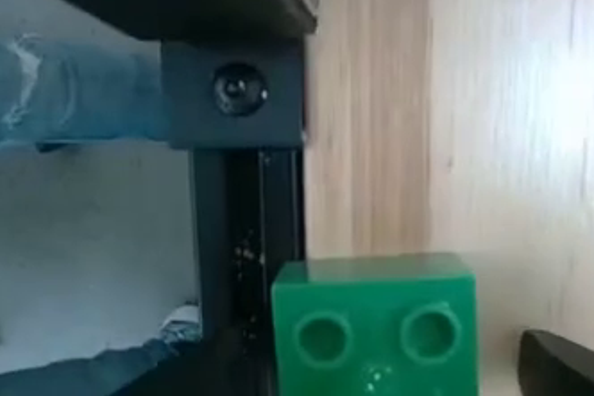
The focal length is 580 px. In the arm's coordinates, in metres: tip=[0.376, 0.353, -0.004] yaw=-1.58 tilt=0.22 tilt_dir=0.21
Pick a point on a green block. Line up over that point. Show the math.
Green block: at (374, 314)
Going straight down, the gripper lands at: (385, 351)
Offset right in the image ≈ -0.003 m
Offset up in the image ≈ 0.012 m
Image right, in the arm's axes = (cos(yaw), sin(yaw)) = (cos(-1.58), sin(-1.58)) = (-0.009, -1.000)
Image up, in the arm's axes = (-sin(yaw), cos(yaw)) = (1.000, -0.009)
Move = offset right × image right + offset up × image up = -0.003 × (-0.009, -1.000) + 0.012 × (1.000, -0.009) = (0.012, 0.003) m
Goal = tip + move = (0.376, 0.353) + (0.012, 0.003) = (0.388, 0.356) m
Length of the move = √(0.012² + 0.003²) = 0.012 m
Lined up to begin with (within 0.02 m)? 0.012 < 0.02, so yes
